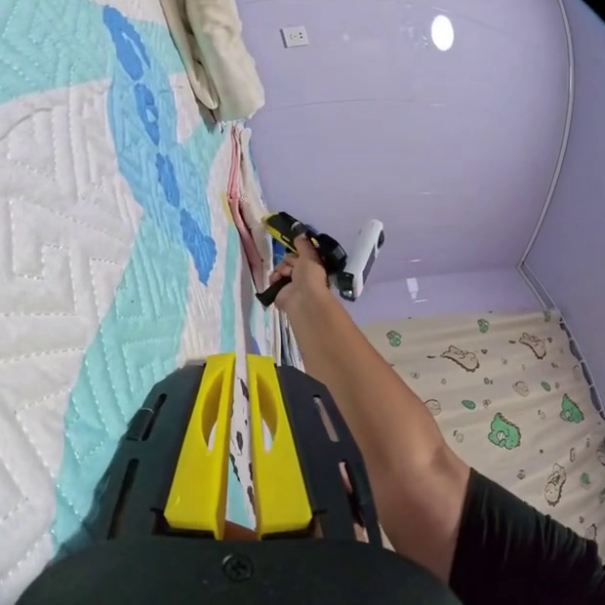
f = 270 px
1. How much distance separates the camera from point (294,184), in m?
2.287m
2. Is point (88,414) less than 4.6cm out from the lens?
No
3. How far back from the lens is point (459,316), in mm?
2725mm
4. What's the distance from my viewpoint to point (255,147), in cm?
197.8cm
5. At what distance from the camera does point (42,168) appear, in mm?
90mm
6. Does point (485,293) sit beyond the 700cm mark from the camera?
No
